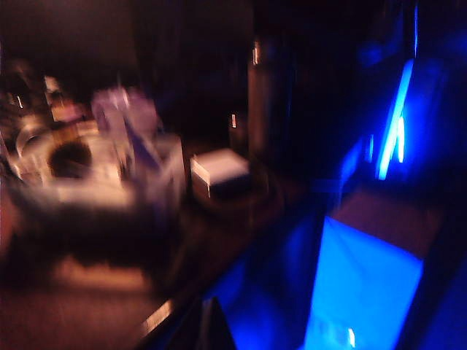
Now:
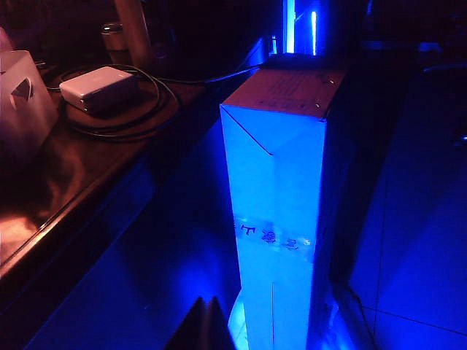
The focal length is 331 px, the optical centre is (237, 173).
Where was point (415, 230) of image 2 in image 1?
out of view
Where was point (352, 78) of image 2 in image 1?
[451, 215]
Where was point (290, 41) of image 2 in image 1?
[387, 147]
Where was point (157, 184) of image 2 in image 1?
[255, 271]
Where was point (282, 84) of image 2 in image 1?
[383, 210]
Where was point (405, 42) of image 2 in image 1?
out of view
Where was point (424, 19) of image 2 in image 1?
out of view
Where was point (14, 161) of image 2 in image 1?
[156, 231]
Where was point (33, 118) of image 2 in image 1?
[173, 196]
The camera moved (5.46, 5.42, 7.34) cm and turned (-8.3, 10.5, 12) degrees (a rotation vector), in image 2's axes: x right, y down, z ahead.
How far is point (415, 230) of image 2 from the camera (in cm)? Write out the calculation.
Match in image 1: out of view, so can't triangulate
Estimated depth ≈ 122.3 cm
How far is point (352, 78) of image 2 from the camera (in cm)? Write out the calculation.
Match in image 1: (451, 215)
Lens distortion: small
With the camera's turn undone = (451, 215) rotated by (8.3, -10.5, -12) degrees = (373, 130)
Shift in y = 130 - 78 = 52 px
Pixels from centre = 130 - 173 = -43 px
Depth = (focal length * move down - pixels from centre * move ahead) / shift = (331 * 5.42 - (-43) * 7.34) / 52 = (1794.02 - (-315.62)) / 52 = 2109.64 / 52 = 40.6 cm
